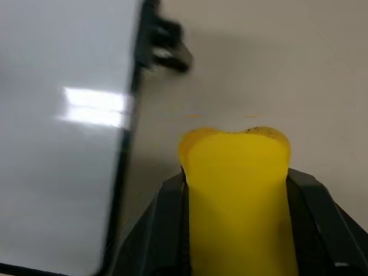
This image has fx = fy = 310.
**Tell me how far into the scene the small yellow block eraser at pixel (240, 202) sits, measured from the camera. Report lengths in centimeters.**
8.1 centimeters

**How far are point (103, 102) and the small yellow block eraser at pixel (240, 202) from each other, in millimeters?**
94 millimeters

